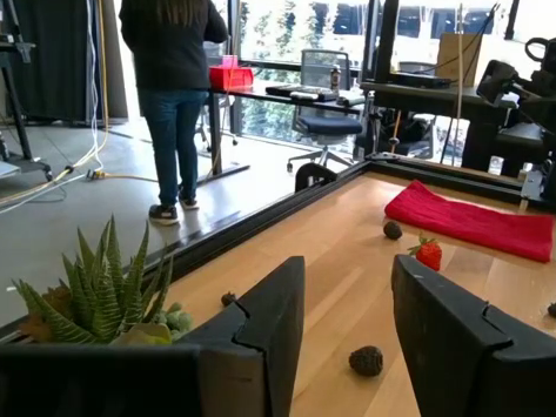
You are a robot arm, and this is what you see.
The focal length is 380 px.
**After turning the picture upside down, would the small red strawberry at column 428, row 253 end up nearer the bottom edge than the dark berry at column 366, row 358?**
yes

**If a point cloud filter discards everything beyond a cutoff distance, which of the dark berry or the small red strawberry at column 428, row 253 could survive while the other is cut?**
the dark berry

